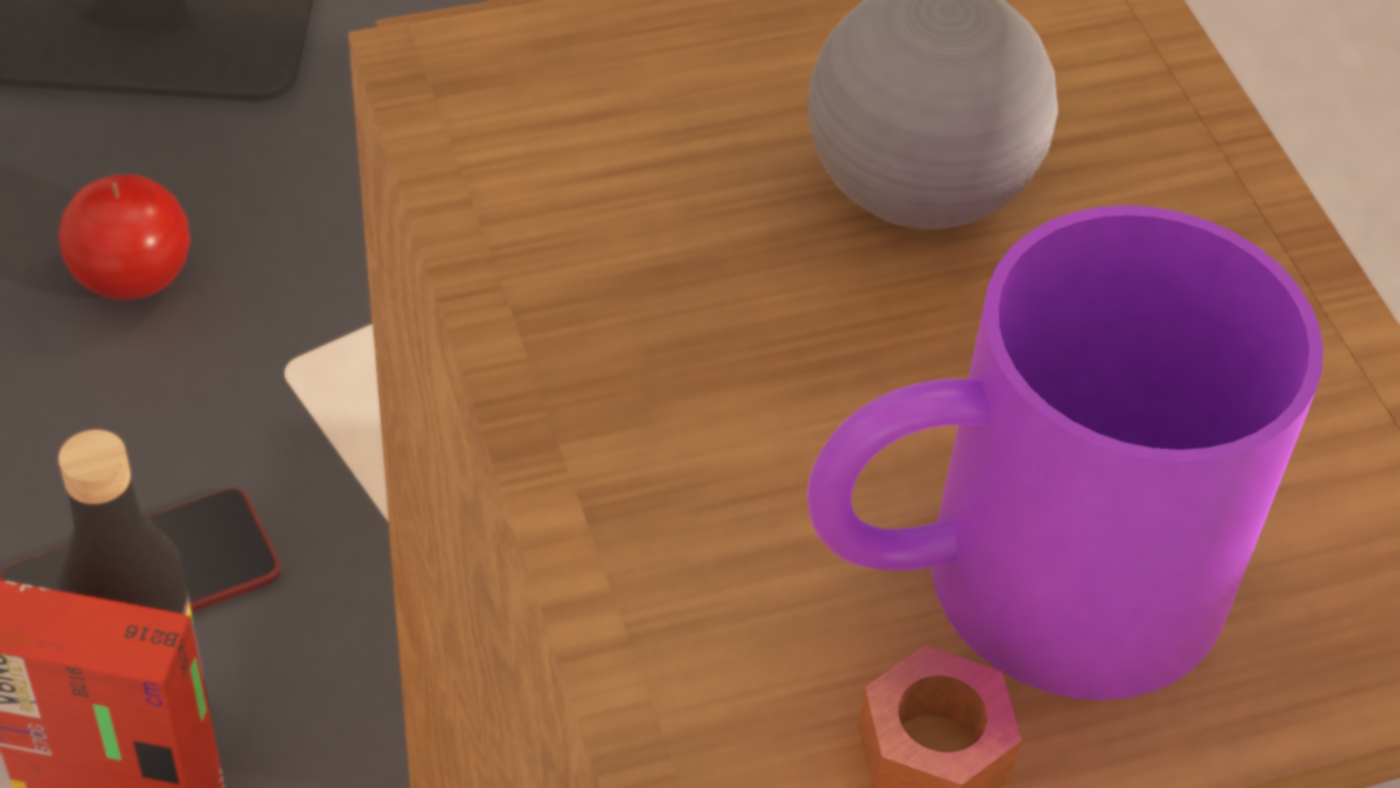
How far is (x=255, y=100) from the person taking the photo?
157.7 cm

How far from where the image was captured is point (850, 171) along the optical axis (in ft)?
2.054

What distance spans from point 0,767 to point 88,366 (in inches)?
34.10

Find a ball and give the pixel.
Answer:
(932,108)

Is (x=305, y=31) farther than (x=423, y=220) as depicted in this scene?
Yes

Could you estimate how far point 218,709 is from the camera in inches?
50.44

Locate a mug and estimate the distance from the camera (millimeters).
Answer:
[1071,505], 511 millimeters

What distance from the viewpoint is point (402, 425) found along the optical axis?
0.771 m

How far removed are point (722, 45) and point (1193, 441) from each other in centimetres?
20.1

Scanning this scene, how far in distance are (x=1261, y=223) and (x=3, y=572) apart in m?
0.863

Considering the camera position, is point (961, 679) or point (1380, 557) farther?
point (1380, 557)

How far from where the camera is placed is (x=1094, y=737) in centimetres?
55.5

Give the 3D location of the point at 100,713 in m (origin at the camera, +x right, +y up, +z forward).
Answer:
(-0.280, -0.149, 1.113)

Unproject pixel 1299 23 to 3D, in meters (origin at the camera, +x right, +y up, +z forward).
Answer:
(0.734, 0.454, 2.920)

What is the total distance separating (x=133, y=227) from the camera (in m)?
1.414

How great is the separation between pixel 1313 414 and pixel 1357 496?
2.7cm

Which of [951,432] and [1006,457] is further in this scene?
[951,432]

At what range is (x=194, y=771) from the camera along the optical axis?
1163mm

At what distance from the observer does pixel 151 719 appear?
1.109 m
